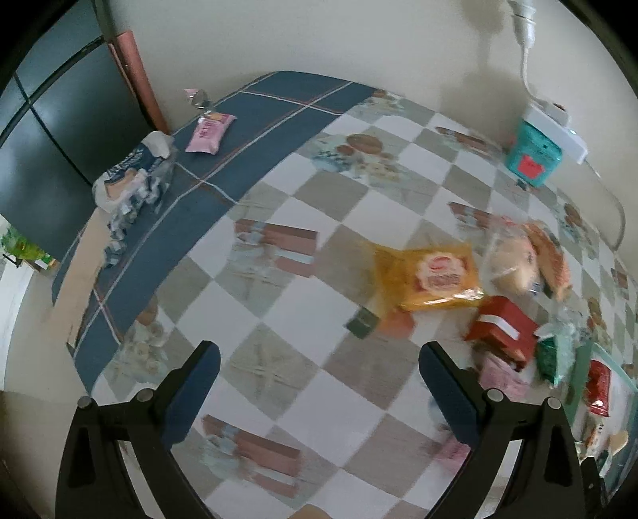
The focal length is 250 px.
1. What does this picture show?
Two black gripper fingers are held over a table with a checked, patterned cover, where assorted food packets and other small items are spread out near a wall.
2. distance from camera to the yellow packet at pixel [431, 275], in centimeters? Roughly is fine. Return JSON.
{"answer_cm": 17}
3. Between pixel [171, 149] and the yellow packet at pixel [431, 275], what's the distance, in centimeters? Roughly is fine. Return JSON.
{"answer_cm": 39}
4. Of the two, pixel [487, 142] and pixel [374, 362], which is closest to the camera? Return JSON.
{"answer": "pixel [374, 362]"}
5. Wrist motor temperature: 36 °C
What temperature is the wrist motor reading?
The wrist motor is reading 36 °C.
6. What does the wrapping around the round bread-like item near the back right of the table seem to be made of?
Clear plastic
